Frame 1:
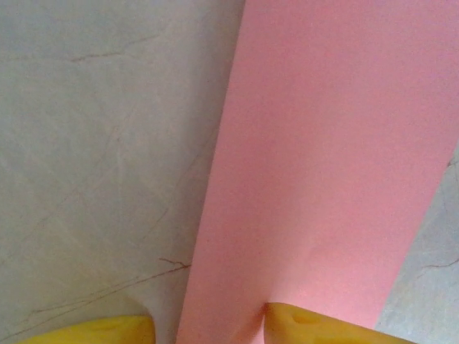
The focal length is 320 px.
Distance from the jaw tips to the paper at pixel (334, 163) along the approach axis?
1.3 cm

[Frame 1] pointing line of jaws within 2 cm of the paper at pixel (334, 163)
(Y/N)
N

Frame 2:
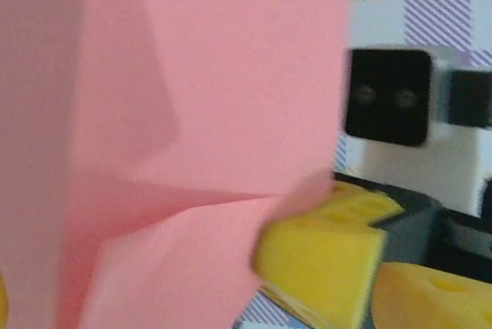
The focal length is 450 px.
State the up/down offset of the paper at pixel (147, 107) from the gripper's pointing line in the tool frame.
2.4 cm up

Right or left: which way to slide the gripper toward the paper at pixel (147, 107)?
left

